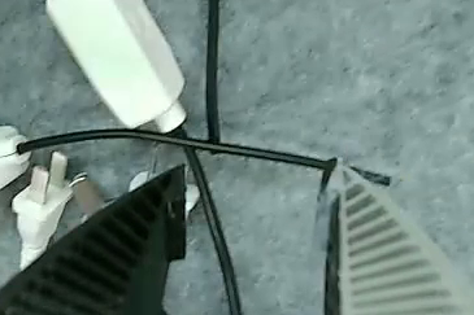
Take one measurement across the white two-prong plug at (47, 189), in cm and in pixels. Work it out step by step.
Real size ~ 3.5 cm
Edge pixels: (22, 240), (64, 155)
Size in the image = sqrt((64 - 22)**2 + (240 - 155)**2) = 95 px
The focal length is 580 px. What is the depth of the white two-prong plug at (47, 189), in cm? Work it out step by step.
Depth = focal length * real size / size in the image = 580 * 3.5 / 95 = 21.4 cm
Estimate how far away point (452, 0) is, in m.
0.182
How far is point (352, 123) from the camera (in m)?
0.197
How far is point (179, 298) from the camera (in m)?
0.228
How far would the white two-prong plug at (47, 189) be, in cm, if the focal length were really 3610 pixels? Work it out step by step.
Depth = focal length * real size / size in the image = 3610 * 3.5 / 95 = 133.0 cm
